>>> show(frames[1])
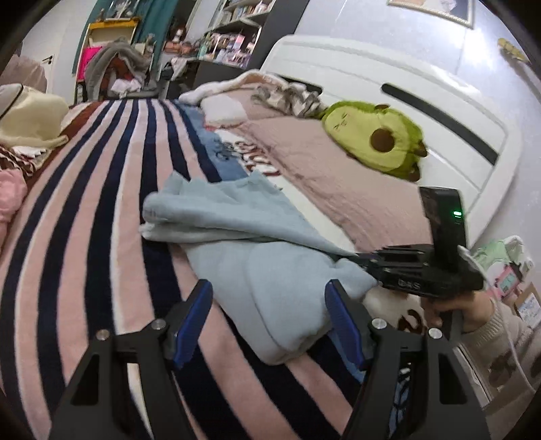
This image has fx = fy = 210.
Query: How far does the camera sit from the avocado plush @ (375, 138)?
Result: Approximately 53.2 cm
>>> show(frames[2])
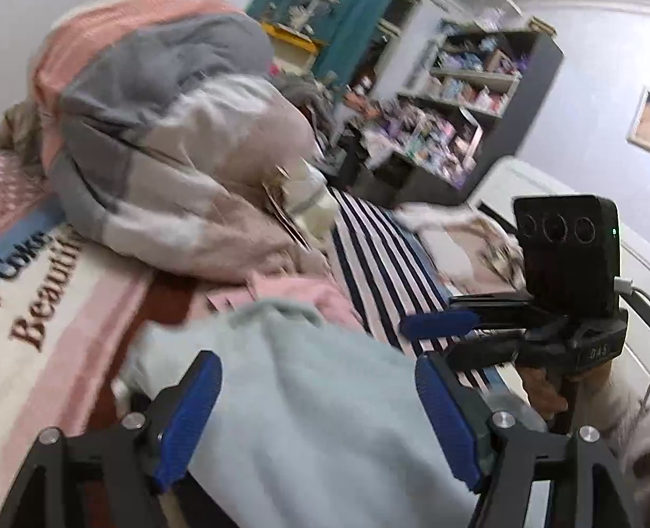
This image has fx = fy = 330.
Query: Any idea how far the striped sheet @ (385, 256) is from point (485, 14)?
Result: Approximately 243.8 cm
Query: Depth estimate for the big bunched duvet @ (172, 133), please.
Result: Approximately 38.9 cm
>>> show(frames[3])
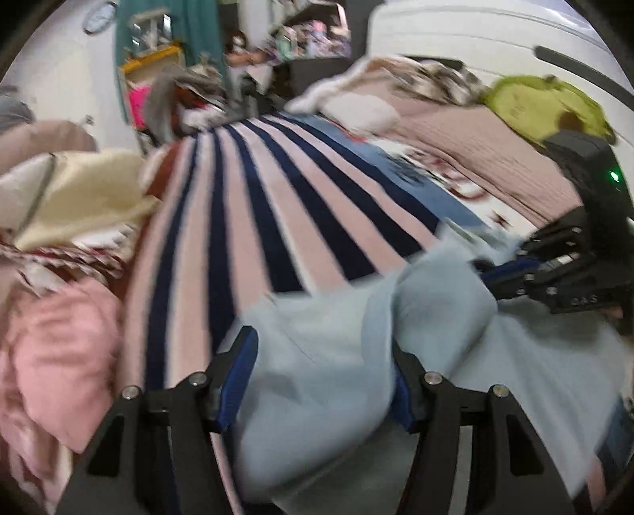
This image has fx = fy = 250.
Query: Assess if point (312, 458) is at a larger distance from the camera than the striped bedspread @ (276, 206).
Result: No
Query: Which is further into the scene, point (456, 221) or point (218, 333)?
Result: Point (456, 221)
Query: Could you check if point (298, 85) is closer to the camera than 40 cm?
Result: No
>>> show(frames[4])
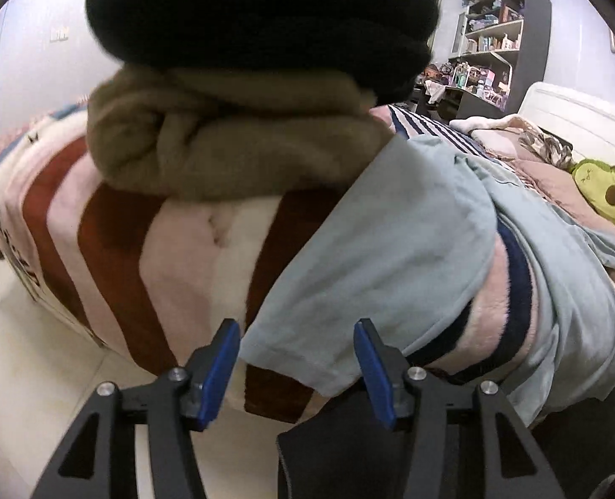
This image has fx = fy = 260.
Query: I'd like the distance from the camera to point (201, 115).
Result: Approximately 13.7 cm
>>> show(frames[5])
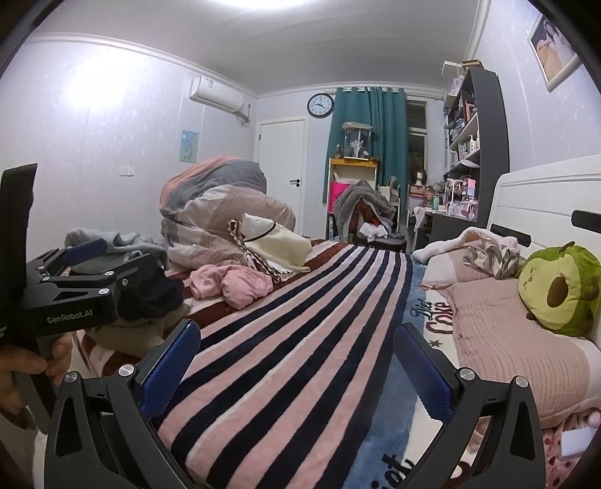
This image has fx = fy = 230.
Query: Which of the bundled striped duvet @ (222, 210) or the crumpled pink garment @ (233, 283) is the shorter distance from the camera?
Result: The crumpled pink garment
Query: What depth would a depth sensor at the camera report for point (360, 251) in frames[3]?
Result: Approximately 26.0 cm
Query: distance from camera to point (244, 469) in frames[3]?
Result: Approximately 10.4 cm
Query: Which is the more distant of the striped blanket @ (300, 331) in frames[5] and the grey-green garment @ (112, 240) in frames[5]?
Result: The striped blanket
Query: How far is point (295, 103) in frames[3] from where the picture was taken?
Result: Approximately 80.5 cm
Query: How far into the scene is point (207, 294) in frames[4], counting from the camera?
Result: Approximately 14.3 cm
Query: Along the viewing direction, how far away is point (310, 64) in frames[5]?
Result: Approximately 231.3 cm
